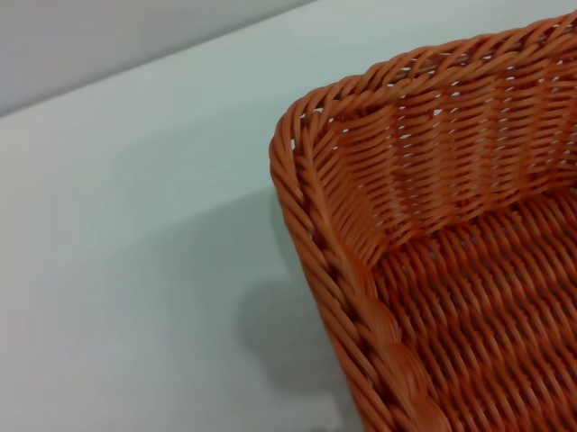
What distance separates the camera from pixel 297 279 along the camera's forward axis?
0.340m

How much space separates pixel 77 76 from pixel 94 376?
9.05 inches

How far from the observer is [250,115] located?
15.72 inches

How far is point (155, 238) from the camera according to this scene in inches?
14.31

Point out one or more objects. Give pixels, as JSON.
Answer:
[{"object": "orange basket", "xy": [433, 261]}]

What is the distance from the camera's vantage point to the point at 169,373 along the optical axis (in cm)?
32.6

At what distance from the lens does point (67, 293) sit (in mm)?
355

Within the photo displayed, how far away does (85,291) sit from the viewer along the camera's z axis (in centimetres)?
35.5

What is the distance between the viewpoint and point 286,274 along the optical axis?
0.343 m

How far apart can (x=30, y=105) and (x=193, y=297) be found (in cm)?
21.7

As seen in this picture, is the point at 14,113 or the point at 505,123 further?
the point at 14,113

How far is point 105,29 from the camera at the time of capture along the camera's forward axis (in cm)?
39.9

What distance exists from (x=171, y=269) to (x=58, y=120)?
0.161m

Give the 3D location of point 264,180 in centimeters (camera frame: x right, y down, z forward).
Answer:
(-1.2, -2.6, 37.2)

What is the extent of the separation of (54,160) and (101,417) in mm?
189

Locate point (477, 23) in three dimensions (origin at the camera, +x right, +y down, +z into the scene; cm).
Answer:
(14.2, -14.3, 40.5)
